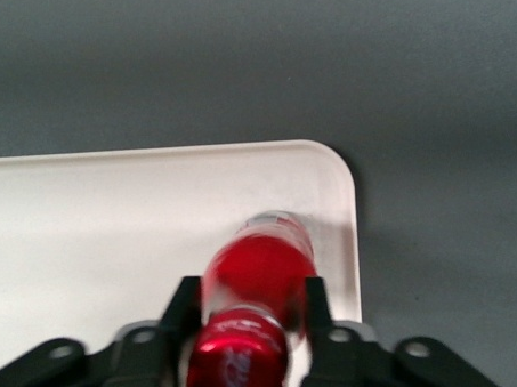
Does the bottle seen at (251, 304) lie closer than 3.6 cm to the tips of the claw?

yes

